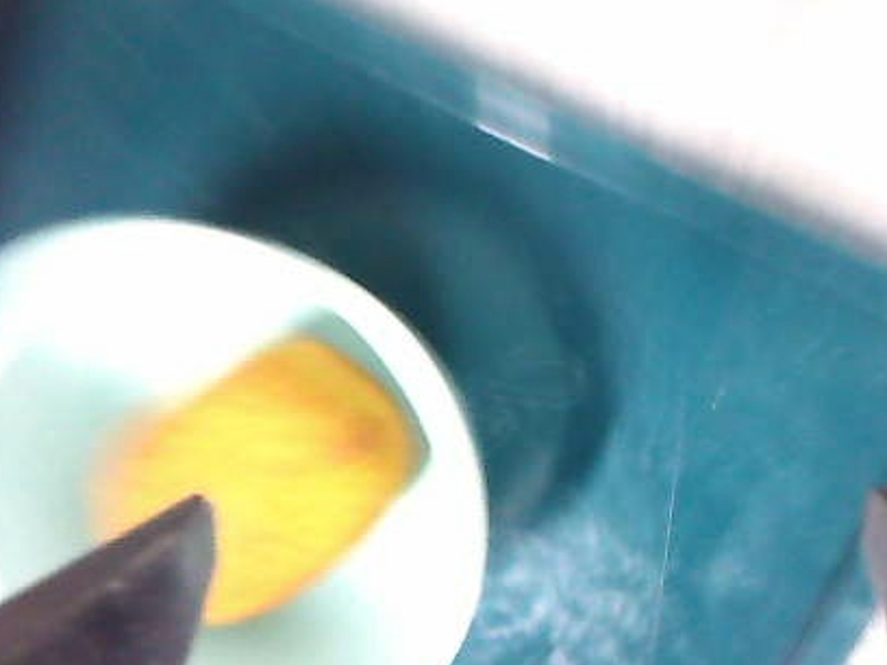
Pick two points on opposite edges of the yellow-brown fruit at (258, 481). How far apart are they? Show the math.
Actual span ≈ 4.9 cm
Edges: (190, 396), (329, 570)
Span in pixels = sqrt((329 - 190)^2 + (570 - 396)^2) = 223 px
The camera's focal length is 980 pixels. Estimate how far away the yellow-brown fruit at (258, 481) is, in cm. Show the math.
Depth = focal length * actual span / span in pixels = 980 * 4.9 / 223 = 21.5 cm
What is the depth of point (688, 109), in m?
0.23
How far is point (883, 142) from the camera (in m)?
0.22
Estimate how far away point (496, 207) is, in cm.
23.5
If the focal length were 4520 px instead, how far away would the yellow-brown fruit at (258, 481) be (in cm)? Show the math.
Depth = focal length * actual span / span in pixels = 4520 * 4.9 / 223 = 99.3 cm
